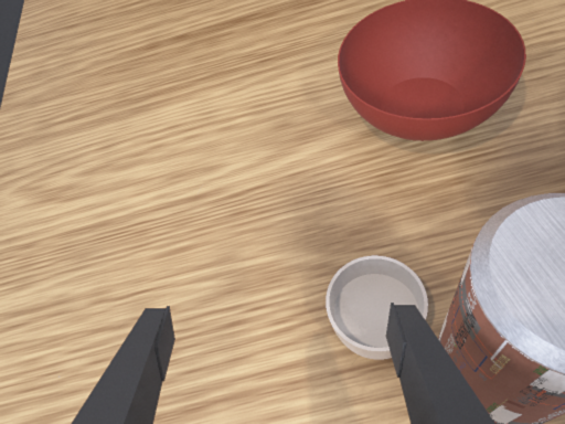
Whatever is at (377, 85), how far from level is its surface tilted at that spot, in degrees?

approximately 41 degrees

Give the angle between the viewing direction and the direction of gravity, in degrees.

approximately 33 degrees

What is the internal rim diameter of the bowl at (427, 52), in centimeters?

approximately 11.1 cm

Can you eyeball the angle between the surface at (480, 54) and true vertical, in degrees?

approximately 34 degrees

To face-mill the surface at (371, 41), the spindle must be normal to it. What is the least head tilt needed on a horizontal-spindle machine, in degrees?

approximately 22 degrees

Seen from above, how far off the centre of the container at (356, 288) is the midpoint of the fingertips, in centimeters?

approximately 5.3 cm

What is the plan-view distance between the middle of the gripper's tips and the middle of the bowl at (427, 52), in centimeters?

approximately 21.0 cm

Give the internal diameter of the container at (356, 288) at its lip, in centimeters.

approximately 4.8 cm

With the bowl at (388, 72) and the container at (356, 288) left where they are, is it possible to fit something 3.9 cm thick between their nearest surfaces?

yes

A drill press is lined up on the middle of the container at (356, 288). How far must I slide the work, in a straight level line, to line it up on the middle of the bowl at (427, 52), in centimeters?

approximately 15.9 cm

